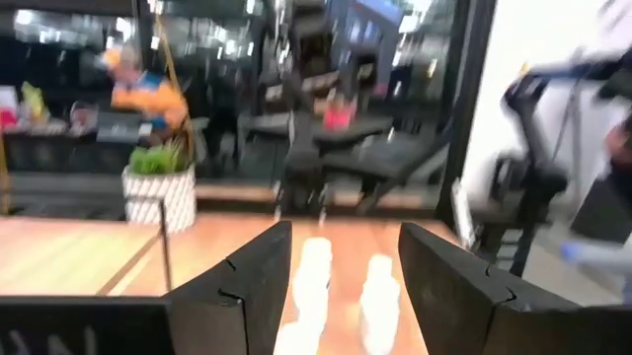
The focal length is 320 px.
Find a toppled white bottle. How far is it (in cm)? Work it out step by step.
Location: (380, 291)
Endpoints: (360, 305), (398, 305)
Span in pixels = 398 - 360 = 38 px
Physical span ≈ 4.6 cm
Distance from the camera = focal length · physical span / span in pixels = 320 · 4.6 / 38 = 38.7 cm
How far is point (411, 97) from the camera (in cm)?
310.3
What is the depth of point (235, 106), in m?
3.168
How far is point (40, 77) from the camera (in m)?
2.526
